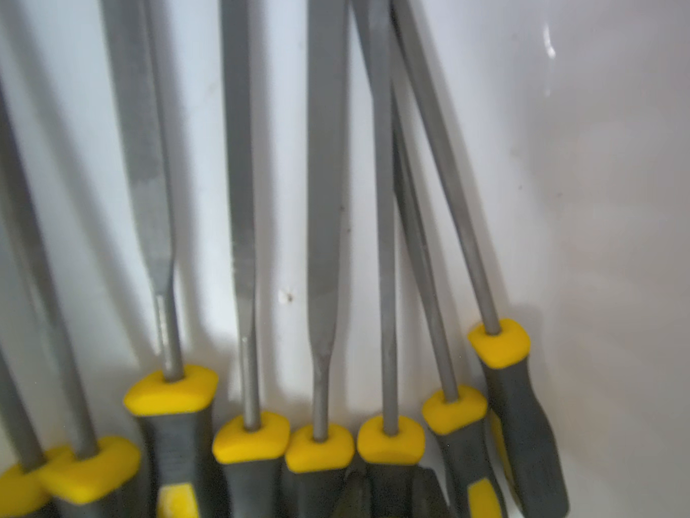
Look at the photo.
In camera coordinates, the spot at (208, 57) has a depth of 6.9cm.
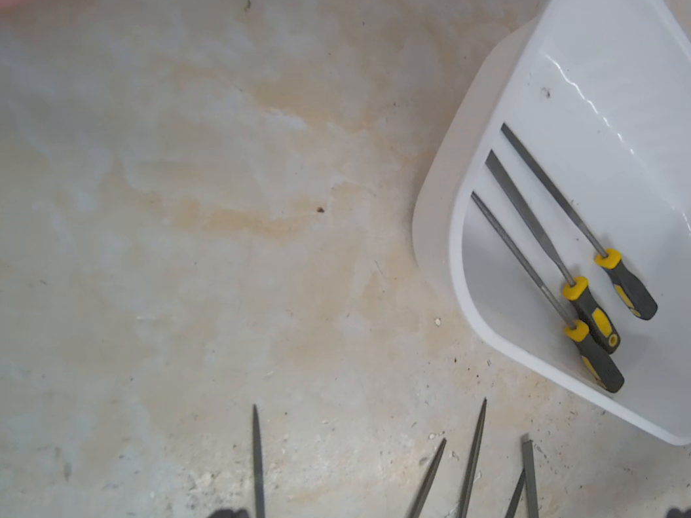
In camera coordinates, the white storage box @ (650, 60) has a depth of 19.2cm.
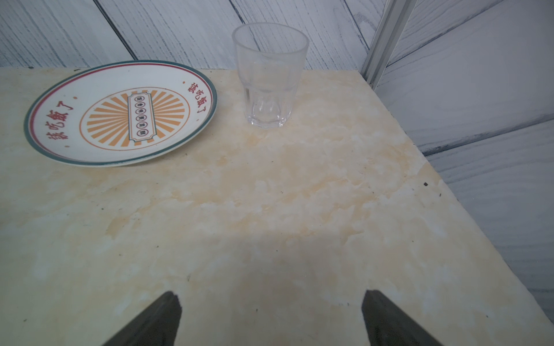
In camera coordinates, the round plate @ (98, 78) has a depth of 24.9cm.
